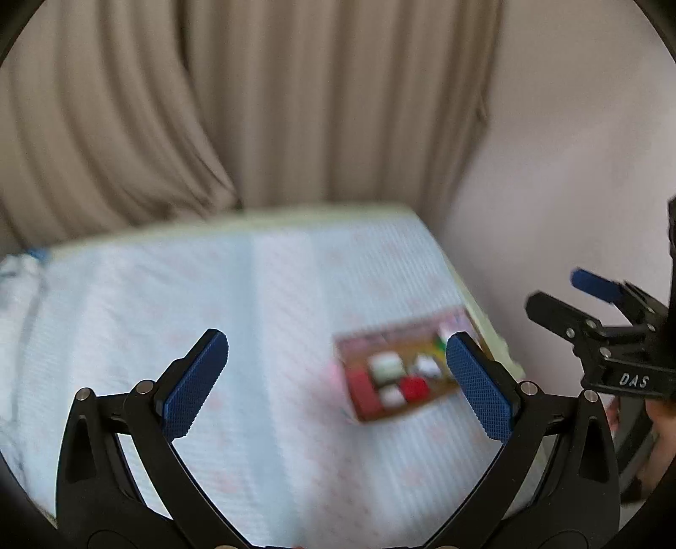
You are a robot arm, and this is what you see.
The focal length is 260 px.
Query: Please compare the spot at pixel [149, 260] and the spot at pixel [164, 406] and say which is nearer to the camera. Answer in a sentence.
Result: The closer one is the spot at pixel [164, 406].
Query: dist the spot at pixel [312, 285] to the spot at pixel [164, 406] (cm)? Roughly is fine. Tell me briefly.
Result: Estimated: 65 cm.
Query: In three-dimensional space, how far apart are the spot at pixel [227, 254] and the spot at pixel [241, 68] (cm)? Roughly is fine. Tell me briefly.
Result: approx 55 cm
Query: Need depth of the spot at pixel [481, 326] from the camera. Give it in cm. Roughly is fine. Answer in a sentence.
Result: It's roughly 60 cm from the lens.
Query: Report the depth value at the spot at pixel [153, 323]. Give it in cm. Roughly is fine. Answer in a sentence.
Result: The camera is 54 cm from the spot at pixel [153, 323].
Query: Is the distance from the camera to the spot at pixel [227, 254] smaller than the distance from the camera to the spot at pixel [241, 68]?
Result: no
